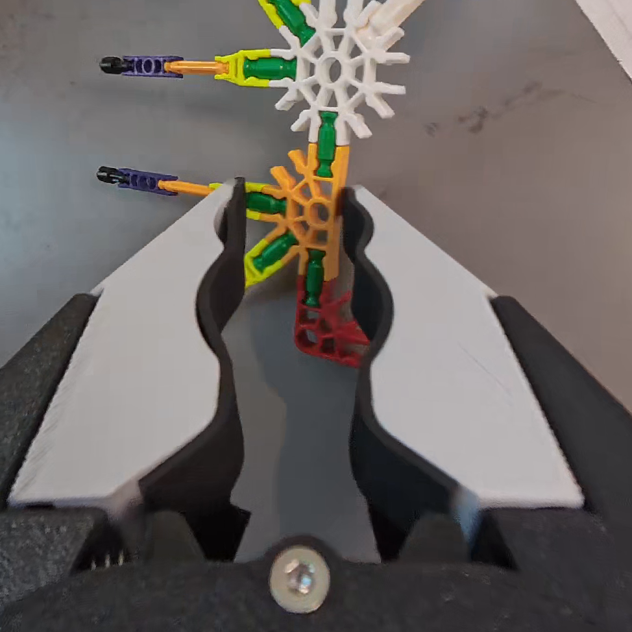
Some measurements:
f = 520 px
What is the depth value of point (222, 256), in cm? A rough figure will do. about 10cm
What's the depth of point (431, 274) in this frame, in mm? about 102mm
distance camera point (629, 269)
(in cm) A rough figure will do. about 14cm
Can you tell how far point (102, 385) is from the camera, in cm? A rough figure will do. about 8cm
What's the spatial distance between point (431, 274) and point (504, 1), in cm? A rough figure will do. about 10cm
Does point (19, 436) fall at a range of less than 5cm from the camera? nope
